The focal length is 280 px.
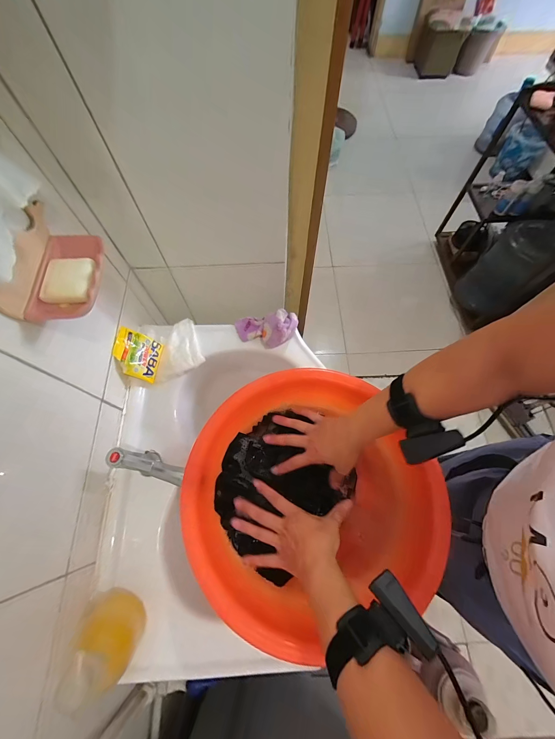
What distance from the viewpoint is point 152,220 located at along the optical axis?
49.4cm

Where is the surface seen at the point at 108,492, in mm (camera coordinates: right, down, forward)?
(-290, 212, 481)

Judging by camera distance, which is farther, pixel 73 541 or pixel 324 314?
pixel 324 314

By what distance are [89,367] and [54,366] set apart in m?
0.071

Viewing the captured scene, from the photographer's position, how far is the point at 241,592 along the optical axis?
1.186ft

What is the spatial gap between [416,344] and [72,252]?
178.0 cm

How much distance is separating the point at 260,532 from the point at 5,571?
0.294 meters

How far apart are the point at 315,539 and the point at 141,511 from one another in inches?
12.97

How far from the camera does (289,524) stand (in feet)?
1.285

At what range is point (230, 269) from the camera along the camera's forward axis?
1.993 ft

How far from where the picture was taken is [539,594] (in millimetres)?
200

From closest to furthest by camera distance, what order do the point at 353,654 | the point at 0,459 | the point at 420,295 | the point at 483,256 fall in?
the point at 353,654, the point at 0,459, the point at 483,256, the point at 420,295

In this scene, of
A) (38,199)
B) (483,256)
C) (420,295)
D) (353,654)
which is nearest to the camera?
(353,654)

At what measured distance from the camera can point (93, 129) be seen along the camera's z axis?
36.5cm

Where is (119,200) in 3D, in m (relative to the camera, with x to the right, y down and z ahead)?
(-0.258, -0.277, 0.458)

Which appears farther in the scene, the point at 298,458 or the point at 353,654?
the point at 298,458

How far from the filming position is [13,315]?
31.8 cm

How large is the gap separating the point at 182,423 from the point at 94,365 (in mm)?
189

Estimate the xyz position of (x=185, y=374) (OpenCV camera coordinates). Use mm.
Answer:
(-193, 11, 587)

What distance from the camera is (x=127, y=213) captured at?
18.91 inches

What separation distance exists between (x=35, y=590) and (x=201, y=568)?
19.8 centimetres

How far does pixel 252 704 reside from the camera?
0.621 metres

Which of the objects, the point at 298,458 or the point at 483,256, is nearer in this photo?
the point at 298,458
